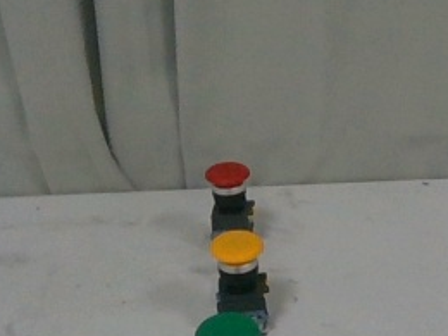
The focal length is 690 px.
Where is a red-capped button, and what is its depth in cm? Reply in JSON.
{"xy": [226, 176], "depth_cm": 57.6}
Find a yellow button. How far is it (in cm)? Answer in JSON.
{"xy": [235, 247], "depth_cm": 47.8}
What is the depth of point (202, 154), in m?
0.683
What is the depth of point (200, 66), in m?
0.620
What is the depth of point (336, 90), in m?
0.645
